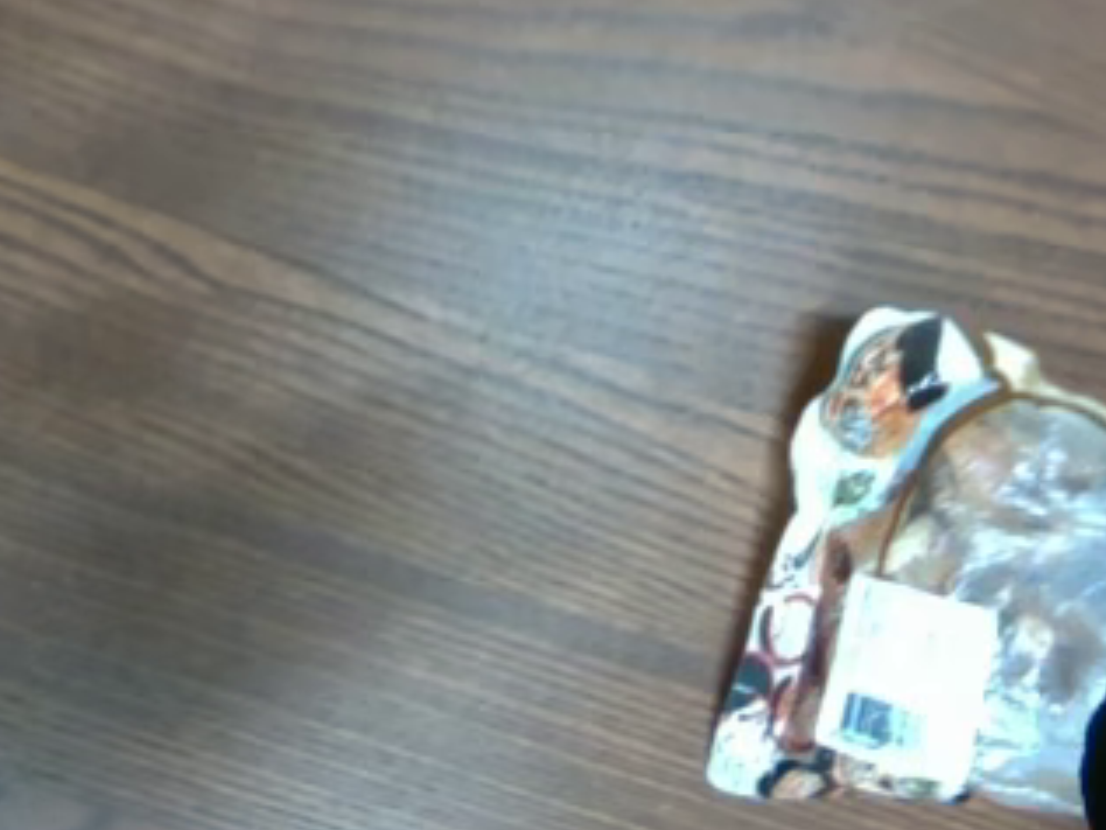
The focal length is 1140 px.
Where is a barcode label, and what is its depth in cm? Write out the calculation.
Position in the image: (911, 663)
Edge pixels: (888, 772), (927, 595)
Span in pixels = sqrt((927 - 888)^2 + (772 - 595)^2) = 181 px
True span ≈ 5.1 cm
Depth = focal length * true span / span in pixels = 1140 * 5.1 / 181 = 32.1 cm
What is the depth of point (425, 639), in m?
0.326
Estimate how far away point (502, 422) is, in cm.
32.9
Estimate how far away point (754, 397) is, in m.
0.339
